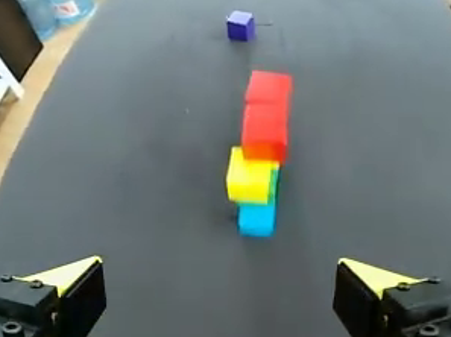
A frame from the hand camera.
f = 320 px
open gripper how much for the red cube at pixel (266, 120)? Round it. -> 0.03 metres
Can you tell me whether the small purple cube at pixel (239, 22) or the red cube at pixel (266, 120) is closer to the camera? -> That would be the red cube.
